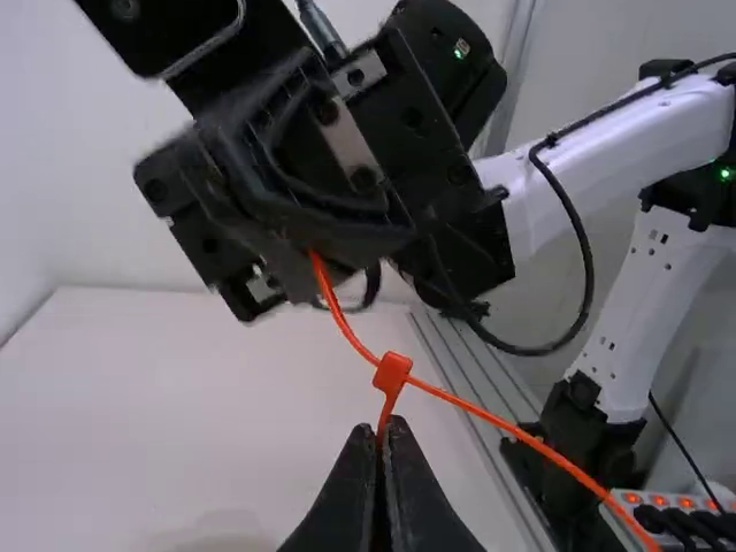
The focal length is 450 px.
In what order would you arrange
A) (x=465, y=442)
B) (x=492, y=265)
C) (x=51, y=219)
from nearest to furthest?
(x=492, y=265) → (x=465, y=442) → (x=51, y=219)

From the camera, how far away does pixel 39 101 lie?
2.354 ft

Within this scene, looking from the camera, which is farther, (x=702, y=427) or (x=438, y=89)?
(x=702, y=427)

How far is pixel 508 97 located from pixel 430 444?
0.655 meters

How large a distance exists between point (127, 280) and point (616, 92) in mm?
1052

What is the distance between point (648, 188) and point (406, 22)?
283 millimetres

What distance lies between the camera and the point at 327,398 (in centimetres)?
67.4

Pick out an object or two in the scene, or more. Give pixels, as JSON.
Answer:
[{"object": "strap", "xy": [338, 322]}]

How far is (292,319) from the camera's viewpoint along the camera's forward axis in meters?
0.872

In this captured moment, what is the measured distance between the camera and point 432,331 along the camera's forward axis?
0.868 metres

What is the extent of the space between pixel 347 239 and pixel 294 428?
21.14 inches

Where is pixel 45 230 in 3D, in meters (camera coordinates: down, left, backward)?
(-0.088, 0.591, -0.789)

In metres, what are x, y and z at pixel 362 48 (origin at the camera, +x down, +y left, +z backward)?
(-0.079, 0.005, -0.152)

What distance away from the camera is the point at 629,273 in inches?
15.79

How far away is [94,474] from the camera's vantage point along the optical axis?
48.8cm

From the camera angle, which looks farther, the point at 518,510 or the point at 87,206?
the point at 87,206

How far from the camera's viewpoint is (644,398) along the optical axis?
1.404 ft

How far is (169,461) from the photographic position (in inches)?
20.49
